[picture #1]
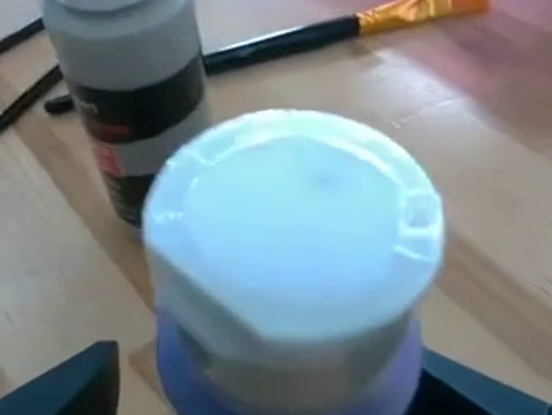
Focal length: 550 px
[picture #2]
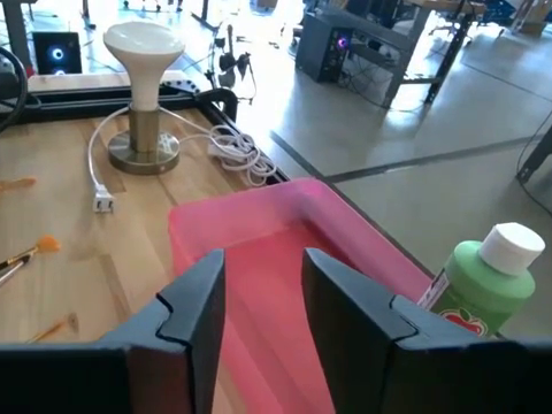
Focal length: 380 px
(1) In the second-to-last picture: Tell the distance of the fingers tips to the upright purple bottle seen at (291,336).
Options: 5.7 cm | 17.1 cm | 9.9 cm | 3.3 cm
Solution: 5.7 cm
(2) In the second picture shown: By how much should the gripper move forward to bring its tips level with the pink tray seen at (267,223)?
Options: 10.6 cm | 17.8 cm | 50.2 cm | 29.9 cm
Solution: 29.9 cm
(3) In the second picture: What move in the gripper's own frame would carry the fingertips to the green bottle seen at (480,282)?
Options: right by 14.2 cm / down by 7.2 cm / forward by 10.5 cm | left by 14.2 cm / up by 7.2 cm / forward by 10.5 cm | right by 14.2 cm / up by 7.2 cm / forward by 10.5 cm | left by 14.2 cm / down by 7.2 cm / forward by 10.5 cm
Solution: right by 14.2 cm / down by 7.2 cm / forward by 10.5 cm
